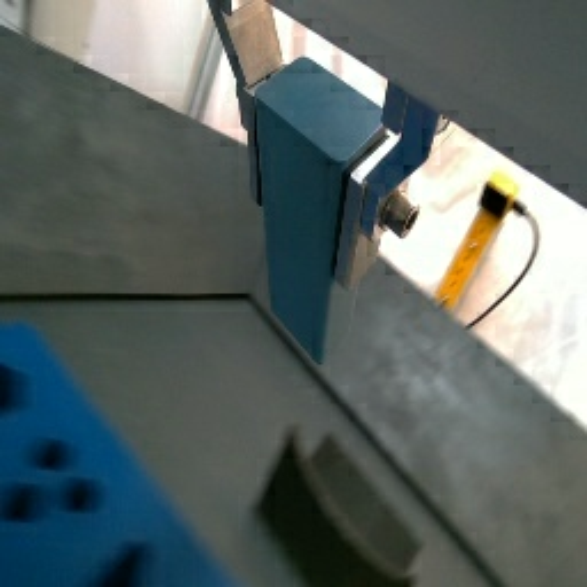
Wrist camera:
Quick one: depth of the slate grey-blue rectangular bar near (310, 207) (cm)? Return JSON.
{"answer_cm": 12.9}
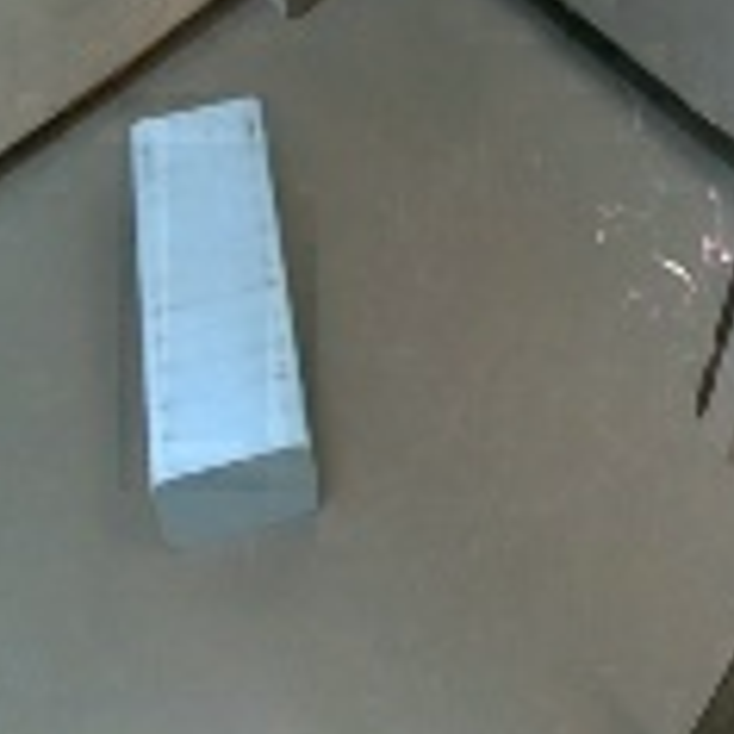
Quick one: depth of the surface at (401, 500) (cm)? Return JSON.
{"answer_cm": 26.8}
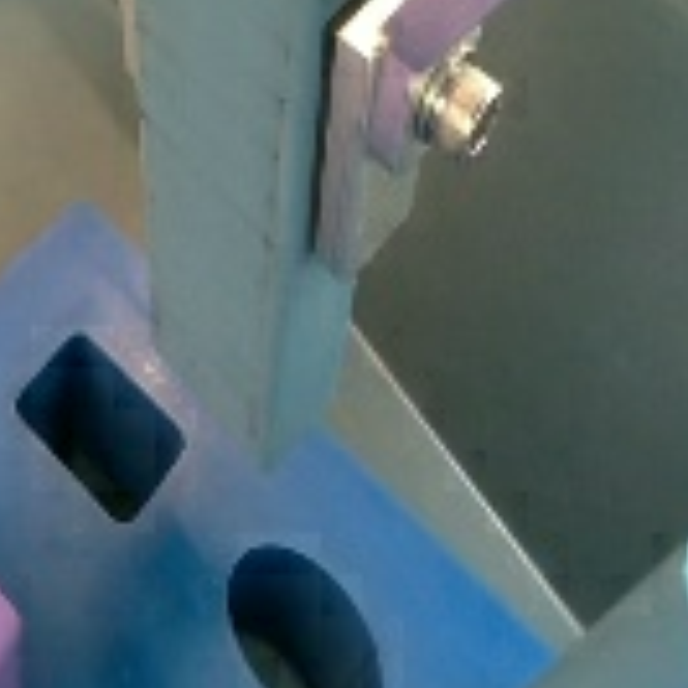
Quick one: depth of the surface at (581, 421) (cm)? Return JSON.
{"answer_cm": 29.8}
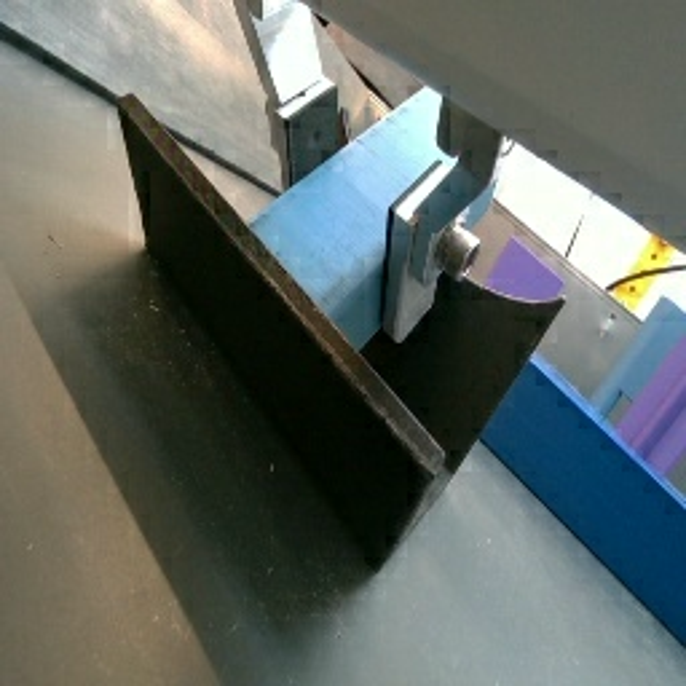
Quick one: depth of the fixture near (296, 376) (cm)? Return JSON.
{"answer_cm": 10.4}
